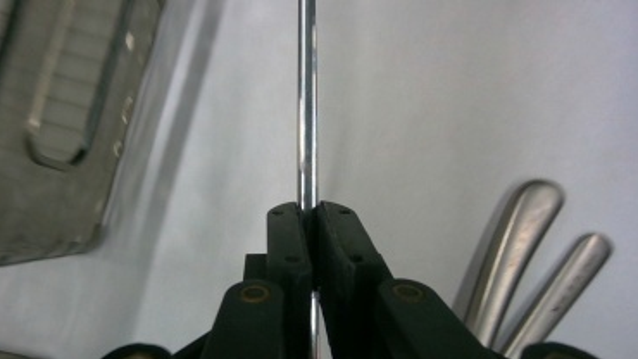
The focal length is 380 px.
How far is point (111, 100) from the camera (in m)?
0.14
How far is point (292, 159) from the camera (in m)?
0.16
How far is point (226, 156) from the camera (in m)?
0.16
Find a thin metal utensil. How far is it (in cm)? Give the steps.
Pixel: (535, 202)
Endpoints: (488, 249), (525, 268)
Apparent size = √((525 - 488)² + (268 - 249)²) = 42 px
Real size ≈ 1.7 cm
Depth = focal length · real size / apparent size = 380 · 1.7 / 42 = 15.4 cm
